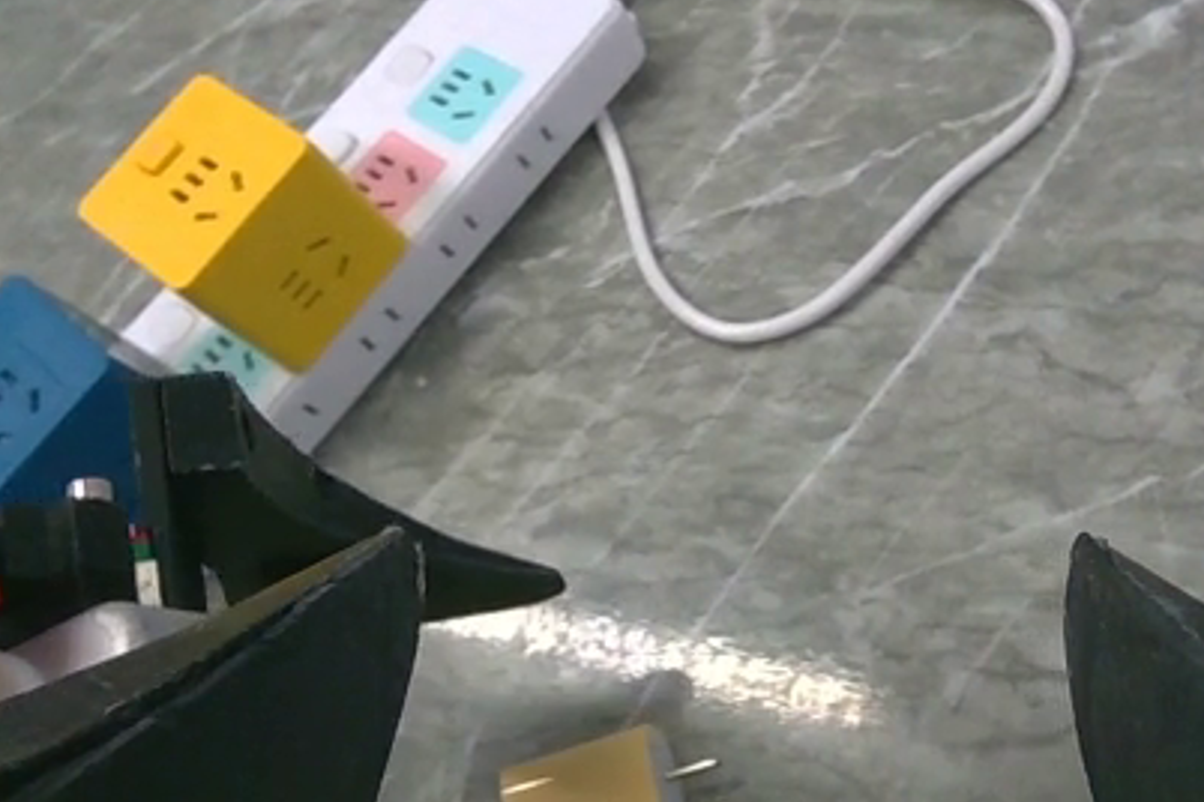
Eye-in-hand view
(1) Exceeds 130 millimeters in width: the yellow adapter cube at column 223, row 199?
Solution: no
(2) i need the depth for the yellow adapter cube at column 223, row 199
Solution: around 344 millimeters
